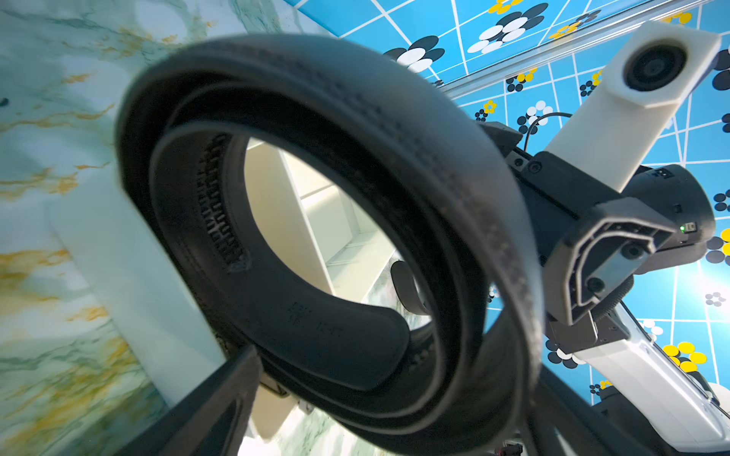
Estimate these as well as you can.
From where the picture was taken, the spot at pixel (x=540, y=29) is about 500 mm away.
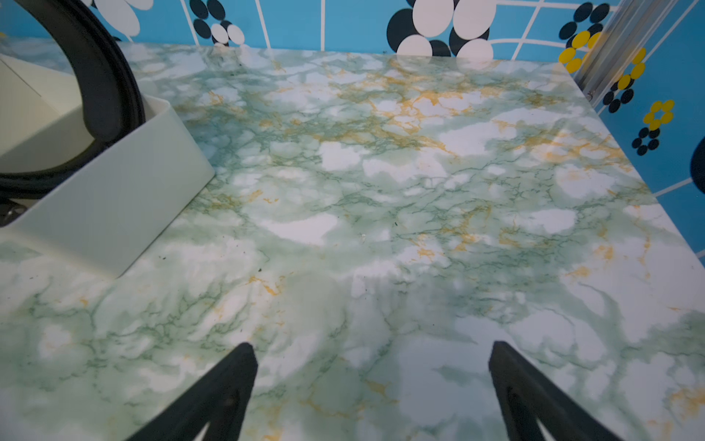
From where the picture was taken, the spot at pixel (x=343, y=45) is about 389 mm away.
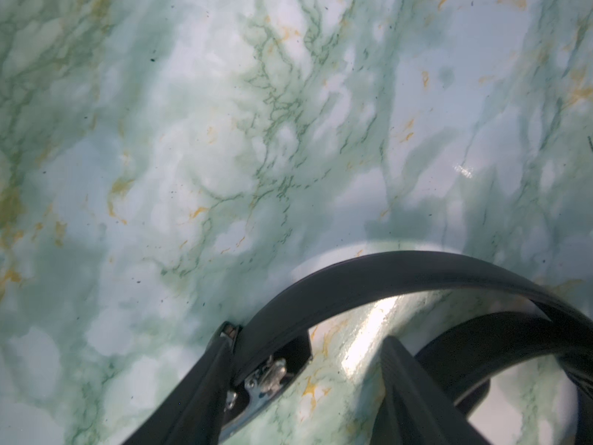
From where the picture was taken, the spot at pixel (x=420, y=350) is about 150 mm away.
